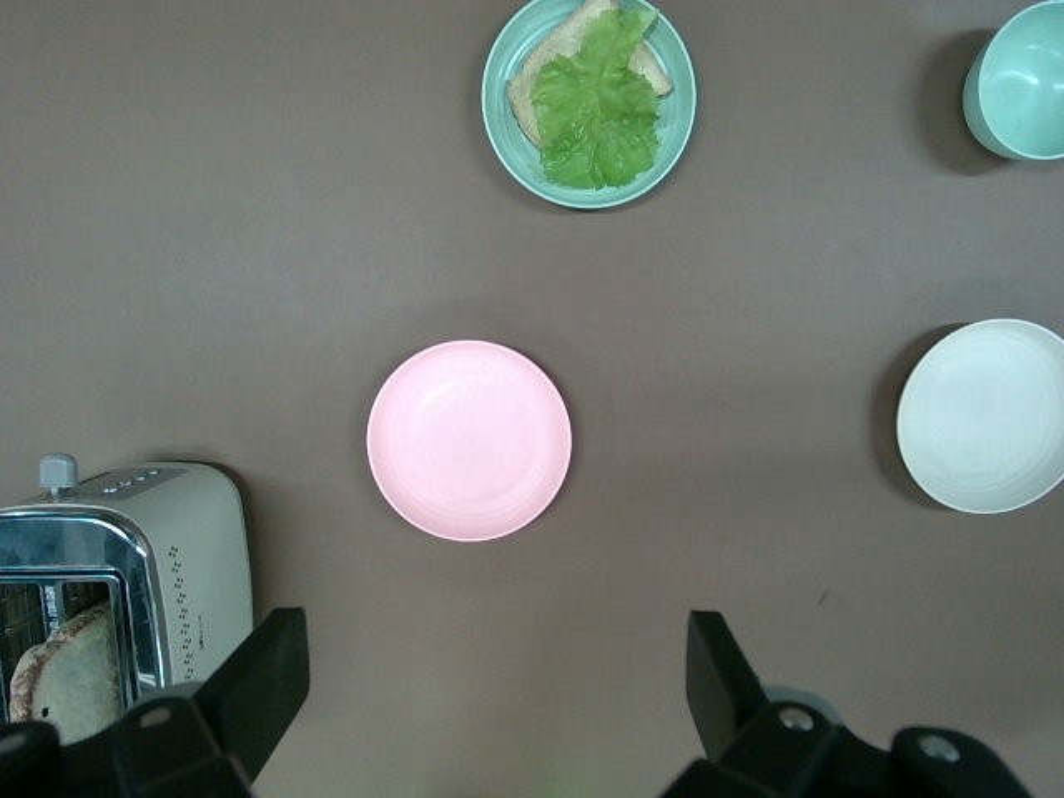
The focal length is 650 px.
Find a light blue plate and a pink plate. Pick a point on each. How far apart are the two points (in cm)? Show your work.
Light blue plate: at (682, 95), depth ~ 59.5 cm
Pink plate: at (471, 436), depth ~ 64.9 cm
Offset across the image ~ 37.7 cm
Depth offset = 64.9 - 59.5 = 5.4 cm
Straight-line distance = sqrt(offset across the image**2 + depth offset**2) = sqrt(37.7**2 + 5.4**2) = 38.1 cm
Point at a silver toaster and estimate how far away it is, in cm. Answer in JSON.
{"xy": [142, 539], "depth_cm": 48.7}
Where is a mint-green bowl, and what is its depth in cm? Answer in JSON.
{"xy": [1014, 87], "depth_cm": 60.6}
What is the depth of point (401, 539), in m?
0.665
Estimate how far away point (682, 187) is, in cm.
62.6
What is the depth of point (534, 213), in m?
0.627
